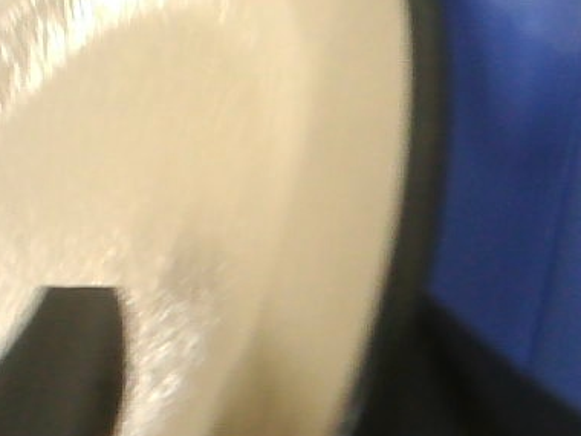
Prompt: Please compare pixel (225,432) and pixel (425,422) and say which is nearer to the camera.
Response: pixel (425,422)

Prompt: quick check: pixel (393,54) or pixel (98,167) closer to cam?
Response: pixel (393,54)

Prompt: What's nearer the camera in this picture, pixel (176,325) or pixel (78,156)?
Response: pixel (176,325)

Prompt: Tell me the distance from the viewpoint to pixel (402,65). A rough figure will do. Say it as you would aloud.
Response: one hundred two millimetres

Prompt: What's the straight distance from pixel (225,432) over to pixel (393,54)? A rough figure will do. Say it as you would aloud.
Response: sixty-five millimetres

